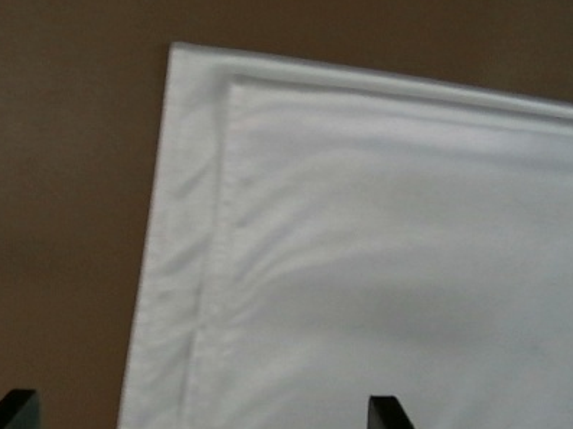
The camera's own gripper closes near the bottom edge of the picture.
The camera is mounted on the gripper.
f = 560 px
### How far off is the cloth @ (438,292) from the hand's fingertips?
I estimate 27.3 centimeters.

